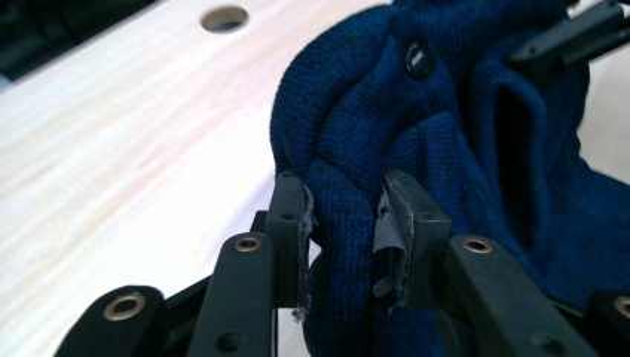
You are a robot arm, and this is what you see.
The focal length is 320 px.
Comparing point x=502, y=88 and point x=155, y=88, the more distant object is point x=155, y=88.
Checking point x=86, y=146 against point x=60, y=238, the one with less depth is point x=60, y=238.
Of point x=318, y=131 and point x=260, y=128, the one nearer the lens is point x=318, y=131.
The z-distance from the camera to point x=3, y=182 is 9.1 inches.
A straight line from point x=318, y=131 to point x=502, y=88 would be 2.8 inches long.
